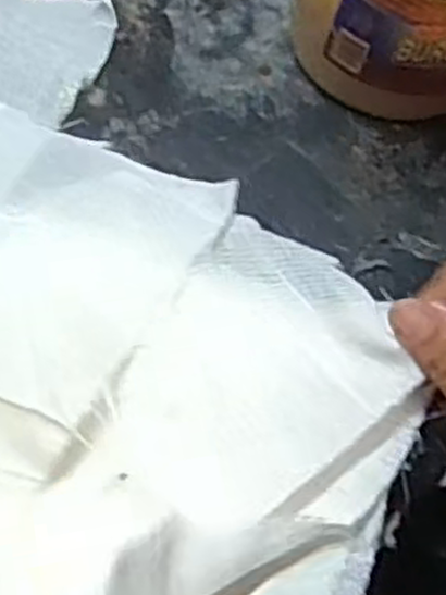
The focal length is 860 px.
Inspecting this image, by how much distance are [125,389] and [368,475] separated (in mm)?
96

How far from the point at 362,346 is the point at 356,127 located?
0.436ft

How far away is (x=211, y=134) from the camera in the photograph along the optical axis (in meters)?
0.430

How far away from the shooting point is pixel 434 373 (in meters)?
0.344

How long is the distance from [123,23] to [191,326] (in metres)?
0.190

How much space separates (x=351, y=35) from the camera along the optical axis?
398 mm

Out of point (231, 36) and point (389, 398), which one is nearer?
point (389, 398)

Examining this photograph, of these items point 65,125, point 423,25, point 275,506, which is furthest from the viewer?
point 65,125

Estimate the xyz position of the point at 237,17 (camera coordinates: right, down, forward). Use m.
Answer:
(0.009, -0.154, 0.462)

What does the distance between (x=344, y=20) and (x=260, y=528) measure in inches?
8.82

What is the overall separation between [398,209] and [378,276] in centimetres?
3.9

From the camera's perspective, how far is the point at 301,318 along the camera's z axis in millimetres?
365

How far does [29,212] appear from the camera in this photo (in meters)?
0.352

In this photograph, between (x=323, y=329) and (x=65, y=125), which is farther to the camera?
(x=65, y=125)

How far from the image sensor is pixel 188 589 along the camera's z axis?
1.021 feet

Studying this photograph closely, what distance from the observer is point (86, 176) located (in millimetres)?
366

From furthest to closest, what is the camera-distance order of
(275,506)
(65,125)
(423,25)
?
(65,125) > (423,25) > (275,506)

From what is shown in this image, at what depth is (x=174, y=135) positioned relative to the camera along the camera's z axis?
0.428 m

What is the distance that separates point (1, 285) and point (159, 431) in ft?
0.269

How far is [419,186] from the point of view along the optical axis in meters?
0.431

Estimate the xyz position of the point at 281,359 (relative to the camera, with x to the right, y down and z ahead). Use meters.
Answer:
(0.022, 0.023, 0.356)

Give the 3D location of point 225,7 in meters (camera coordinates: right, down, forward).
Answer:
(0.003, -0.161, 0.465)

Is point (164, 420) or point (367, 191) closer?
point (164, 420)
